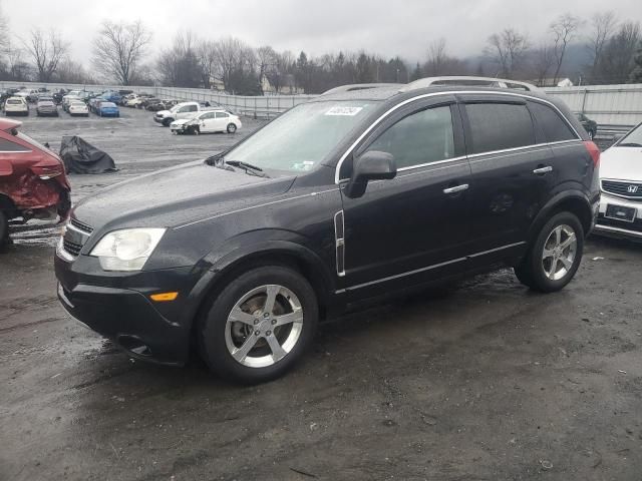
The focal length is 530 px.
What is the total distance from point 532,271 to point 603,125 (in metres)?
28.8

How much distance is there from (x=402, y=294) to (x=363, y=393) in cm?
98

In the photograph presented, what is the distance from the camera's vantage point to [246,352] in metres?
3.32

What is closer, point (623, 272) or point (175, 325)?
point (175, 325)

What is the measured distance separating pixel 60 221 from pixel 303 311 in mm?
5888

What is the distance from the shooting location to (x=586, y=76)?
180ft

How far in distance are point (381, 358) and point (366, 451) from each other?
1.07m

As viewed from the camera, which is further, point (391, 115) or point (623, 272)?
point (623, 272)

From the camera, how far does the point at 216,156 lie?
4.68 metres

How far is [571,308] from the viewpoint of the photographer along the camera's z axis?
4.79 m

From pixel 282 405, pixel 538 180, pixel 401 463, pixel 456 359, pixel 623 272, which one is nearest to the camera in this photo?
pixel 401 463

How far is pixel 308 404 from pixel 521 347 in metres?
1.79

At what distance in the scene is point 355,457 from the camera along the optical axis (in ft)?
9.00

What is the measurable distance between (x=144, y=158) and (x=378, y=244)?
55.9 ft

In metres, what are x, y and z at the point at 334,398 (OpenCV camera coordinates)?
(0.08, 0.99, 3.29)

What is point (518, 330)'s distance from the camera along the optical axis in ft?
14.1

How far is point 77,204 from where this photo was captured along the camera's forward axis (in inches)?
149

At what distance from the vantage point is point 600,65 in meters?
55.5

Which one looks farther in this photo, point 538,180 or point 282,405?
point 538,180

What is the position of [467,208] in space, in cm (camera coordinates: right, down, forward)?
(117, -25, 418)

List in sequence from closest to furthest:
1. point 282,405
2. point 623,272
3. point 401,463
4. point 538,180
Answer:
1. point 401,463
2. point 282,405
3. point 538,180
4. point 623,272

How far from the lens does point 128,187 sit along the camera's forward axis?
388 cm

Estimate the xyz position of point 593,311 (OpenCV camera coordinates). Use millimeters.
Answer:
(2444, 635, 4730)
